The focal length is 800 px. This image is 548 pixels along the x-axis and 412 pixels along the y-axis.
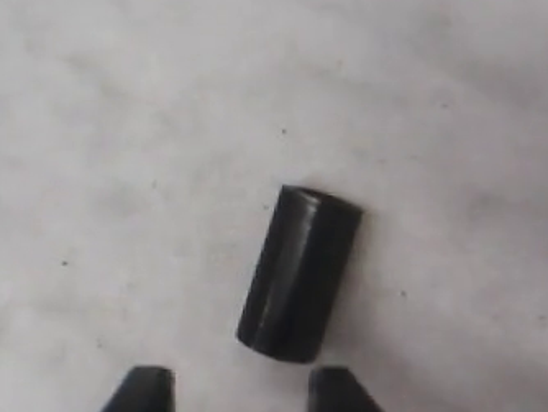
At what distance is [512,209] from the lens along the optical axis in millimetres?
168

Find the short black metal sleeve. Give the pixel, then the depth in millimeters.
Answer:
[297,273], 163 millimeters

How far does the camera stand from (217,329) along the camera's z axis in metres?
0.177

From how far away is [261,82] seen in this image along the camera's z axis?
17.6 centimetres

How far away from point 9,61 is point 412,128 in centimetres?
9.3

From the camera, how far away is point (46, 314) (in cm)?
18.3

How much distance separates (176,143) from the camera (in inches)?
7.04

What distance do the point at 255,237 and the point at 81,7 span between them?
0.216 ft

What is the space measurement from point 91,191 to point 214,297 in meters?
0.037

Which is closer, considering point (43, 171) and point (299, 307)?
point (299, 307)

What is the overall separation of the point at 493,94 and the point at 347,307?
0.177 feet

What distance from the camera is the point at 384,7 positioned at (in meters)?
0.172

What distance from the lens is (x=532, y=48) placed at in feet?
0.551

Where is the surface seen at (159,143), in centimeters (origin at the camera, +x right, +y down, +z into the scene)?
(-2.6, -1.4, 17.9)

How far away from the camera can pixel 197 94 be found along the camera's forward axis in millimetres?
178

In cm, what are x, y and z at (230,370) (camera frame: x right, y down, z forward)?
(-1.0, 3.6, 17.7)
